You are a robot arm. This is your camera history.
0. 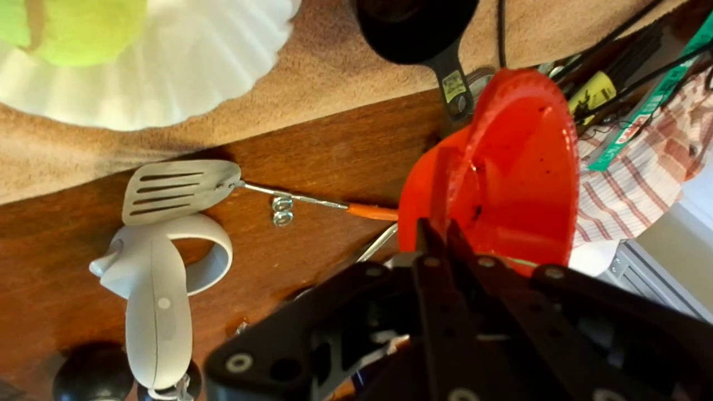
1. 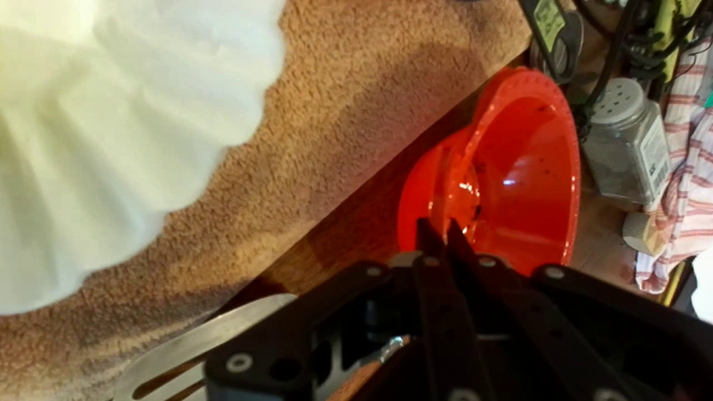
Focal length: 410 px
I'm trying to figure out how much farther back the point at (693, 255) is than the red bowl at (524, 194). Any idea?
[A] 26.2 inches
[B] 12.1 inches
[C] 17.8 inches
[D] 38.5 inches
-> B
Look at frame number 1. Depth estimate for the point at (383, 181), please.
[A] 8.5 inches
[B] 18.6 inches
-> A
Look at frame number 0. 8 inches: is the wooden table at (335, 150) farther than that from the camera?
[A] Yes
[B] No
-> A
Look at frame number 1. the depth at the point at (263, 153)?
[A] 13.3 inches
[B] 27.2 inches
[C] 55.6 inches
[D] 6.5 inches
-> D
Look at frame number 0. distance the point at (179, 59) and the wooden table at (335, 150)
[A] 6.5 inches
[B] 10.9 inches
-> A
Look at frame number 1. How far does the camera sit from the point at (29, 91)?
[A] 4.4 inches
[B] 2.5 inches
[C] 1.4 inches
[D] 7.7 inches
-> A
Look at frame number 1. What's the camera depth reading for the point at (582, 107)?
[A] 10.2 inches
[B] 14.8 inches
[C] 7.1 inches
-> A
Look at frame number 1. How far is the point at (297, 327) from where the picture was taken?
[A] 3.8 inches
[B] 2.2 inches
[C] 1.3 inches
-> A
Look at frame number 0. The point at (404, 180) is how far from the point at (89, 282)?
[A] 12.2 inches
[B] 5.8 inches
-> A
